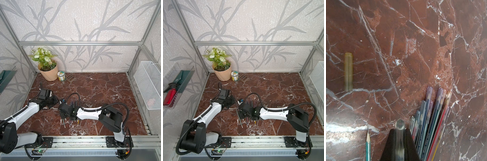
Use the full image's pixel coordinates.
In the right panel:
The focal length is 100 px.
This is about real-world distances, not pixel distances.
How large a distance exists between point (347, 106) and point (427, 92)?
0.500 ft

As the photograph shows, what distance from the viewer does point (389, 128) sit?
0.587 feet

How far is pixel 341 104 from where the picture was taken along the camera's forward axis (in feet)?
0.428

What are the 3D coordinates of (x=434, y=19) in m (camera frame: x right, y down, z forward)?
(0.058, -0.121, 0.211)

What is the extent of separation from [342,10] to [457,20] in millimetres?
260

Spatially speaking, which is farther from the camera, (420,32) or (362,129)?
(420,32)

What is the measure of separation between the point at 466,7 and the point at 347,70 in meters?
0.327

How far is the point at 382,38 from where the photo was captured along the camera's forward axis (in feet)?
0.500

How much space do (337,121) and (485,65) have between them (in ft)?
1.557

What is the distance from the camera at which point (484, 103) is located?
430mm

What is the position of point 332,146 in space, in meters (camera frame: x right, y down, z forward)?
(-0.100, 0.084, 0.130)

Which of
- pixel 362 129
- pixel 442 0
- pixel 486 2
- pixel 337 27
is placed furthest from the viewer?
pixel 486 2

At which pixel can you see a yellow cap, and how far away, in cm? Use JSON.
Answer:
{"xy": [348, 71], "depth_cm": 12.8}

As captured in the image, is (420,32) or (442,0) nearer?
(420,32)

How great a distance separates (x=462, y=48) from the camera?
28.4cm

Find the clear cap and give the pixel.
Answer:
(399,127)

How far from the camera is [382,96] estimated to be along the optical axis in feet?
0.539

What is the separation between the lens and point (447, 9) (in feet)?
0.757

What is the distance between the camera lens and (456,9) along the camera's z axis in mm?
250
